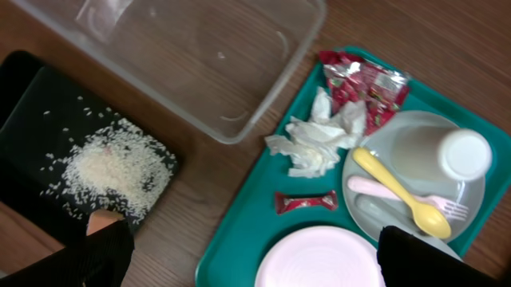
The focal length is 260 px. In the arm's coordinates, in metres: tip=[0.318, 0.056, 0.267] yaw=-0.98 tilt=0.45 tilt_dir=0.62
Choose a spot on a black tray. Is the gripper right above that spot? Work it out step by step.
Black tray: at (40, 96)
Going straight down, the gripper lands at: (256, 166)
Offset right in the picture ≈ -0.316 m
Offset up in the picture ≈ 0.096 m
Picture right, in the arm's axes = (cos(yaw), sin(yaw)) = (cos(-0.98), sin(-0.98)) = (0.557, -0.830)
Picture up, in the arm's axes = (-sin(yaw), cos(yaw)) = (0.830, 0.557)
Move = offset right × picture right + offset up × picture up = -0.316 × (0.557, -0.830) + 0.096 × (0.830, 0.557) = (-0.096, 0.316) m
Goal = tip + move = (0.318, 0.056) + (-0.096, 0.316) = (0.222, 0.372) m
Distance to move = √((-0.096)² + 0.316²) = 0.330 m
Lined up (within 0.02 m)? 0.330 ≥ 0.02, so no
